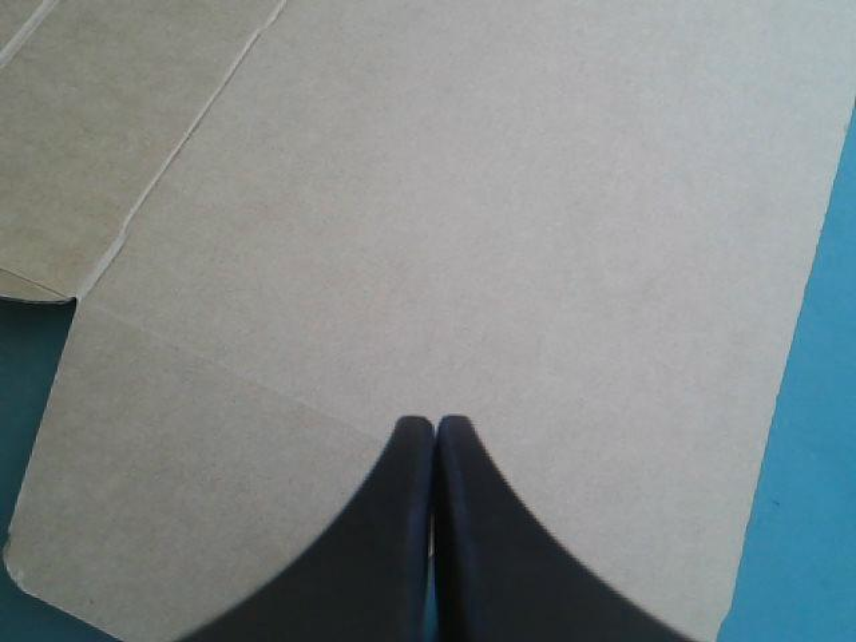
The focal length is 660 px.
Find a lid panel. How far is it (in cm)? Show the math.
Pixel: (468, 201)
Edge pixels: (75, 320), (795, 320)
Apparent size = 795 - 75 = 720 px
True size ~ 30.6 cm
Distance = focal length * true size / apparent size = 660 * 30.6 / 720 = 28.1 cm
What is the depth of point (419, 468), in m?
0.097
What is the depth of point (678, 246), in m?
0.302
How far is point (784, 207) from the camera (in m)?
0.313
